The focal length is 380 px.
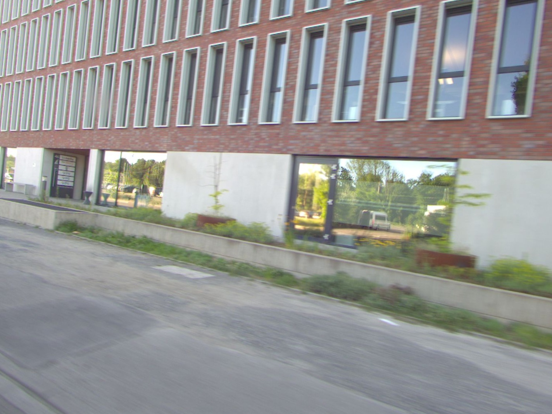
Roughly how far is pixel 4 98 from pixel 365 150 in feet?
79.1

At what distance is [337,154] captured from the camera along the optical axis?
37.2 ft

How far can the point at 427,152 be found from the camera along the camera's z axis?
9.99 meters

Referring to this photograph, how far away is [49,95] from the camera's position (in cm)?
2111

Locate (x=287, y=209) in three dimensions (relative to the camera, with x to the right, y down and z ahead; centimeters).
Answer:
(38, 10, 1238)

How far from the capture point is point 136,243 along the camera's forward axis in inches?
406

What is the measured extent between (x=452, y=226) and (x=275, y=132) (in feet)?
21.3

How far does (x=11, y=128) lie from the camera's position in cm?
2325

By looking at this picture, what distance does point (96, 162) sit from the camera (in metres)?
18.2

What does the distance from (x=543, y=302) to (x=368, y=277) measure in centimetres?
282

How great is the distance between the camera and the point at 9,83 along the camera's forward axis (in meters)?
23.9

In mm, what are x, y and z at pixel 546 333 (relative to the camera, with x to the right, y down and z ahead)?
(4039, 1828, 5746)

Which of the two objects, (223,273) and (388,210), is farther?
(388,210)

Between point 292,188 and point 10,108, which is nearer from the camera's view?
point 292,188

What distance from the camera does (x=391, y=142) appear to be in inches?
414

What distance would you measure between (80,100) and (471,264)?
1894 centimetres

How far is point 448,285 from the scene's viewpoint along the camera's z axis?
678 cm

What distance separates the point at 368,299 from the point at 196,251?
498cm

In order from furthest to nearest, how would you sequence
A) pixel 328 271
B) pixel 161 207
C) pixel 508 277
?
1. pixel 161 207
2. pixel 328 271
3. pixel 508 277

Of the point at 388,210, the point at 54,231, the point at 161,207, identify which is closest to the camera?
the point at 388,210

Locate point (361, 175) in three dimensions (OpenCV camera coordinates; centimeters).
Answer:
(395, -140, 1770)

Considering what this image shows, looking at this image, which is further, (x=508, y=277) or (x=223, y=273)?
(x=223, y=273)

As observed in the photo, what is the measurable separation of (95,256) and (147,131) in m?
8.67
